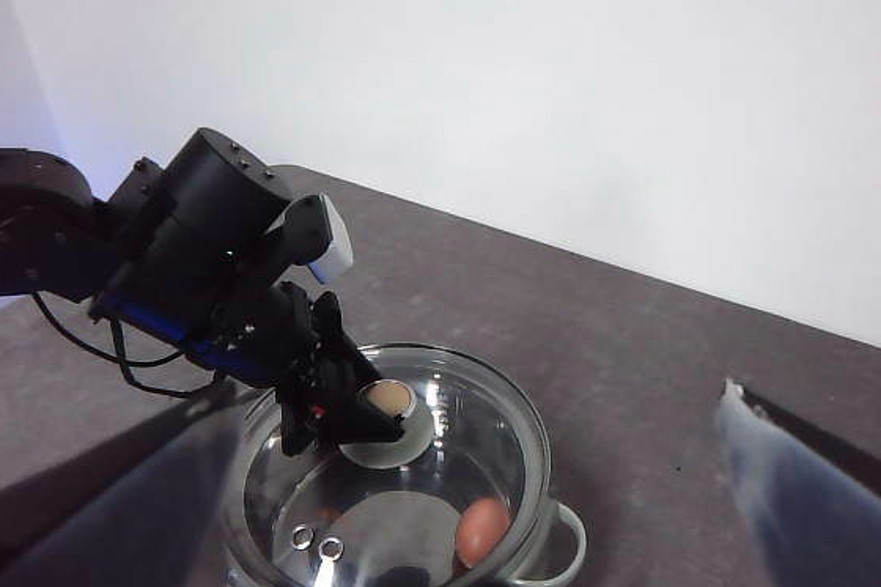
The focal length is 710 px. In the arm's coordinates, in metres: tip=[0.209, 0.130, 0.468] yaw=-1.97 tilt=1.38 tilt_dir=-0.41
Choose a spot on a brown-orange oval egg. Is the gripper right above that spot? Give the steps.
Brown-orange oval egg: at (483, 529)
Spot straight below the gripper: below the image
Gap right in the image ≈ 0.024 m
Gap up in the image ≈ 0.242 m
Image right, in the arm's axes = (cos(yaw), sin(yaw)) = (cos(-1.97), sin(-1.97)) = (-0.389, -0.921)
Image up, in the arm's axes = (-sin(yaw), cos(yaw)) = (0.921, -0.389)
Move = gap right × image right + gap up × image up = 0.024 × (-0.389, -0.921) + 0.242 × (0.921, -0.389) = (0.214, -0.116) m
New position = tip + move = (0.209, 0.130) + (0.214, -0.116) = (0.423, 0.014) m
Distance to move = √(0.214² + (-0.116)²) = 0.243 m
Lined up (within 0.02 m)? 0.243 ≥ 0.02, so no
